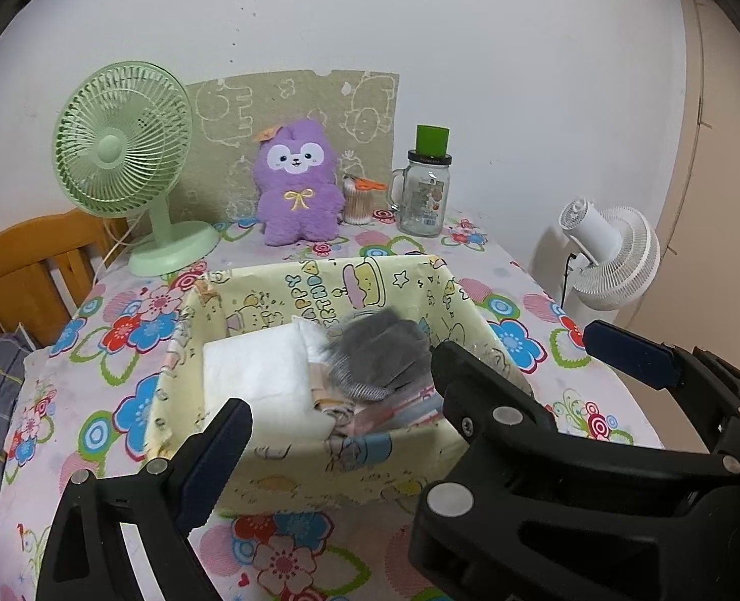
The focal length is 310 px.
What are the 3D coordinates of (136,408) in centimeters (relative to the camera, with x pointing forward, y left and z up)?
(21.5, 21.7, -9.7)

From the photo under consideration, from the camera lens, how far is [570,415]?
235mm

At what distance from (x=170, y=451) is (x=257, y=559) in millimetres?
105

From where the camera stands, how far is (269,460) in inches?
4.24

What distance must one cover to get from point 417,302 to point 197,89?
1.734ft

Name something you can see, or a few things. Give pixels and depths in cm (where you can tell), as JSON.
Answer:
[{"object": "green fan", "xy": [125, 149]}, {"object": "white folded cloth", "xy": [261, 372], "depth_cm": 16.2}]

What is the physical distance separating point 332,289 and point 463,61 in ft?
1.827

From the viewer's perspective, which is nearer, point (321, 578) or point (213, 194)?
point (321, 578)

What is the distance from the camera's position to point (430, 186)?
46.8cm

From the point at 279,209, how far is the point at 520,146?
54.5 cm

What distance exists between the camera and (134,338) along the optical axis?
0.286 m

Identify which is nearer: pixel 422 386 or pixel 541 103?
pixel 422 386

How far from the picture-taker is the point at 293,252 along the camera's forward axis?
1.489 ft

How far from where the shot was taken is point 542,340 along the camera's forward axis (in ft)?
1.047

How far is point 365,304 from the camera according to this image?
256 millimetres

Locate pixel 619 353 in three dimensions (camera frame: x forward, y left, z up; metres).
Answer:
(0.111, -0.118, -0.023)

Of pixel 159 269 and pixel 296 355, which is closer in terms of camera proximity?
pixel 296 355

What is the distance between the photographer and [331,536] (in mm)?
157
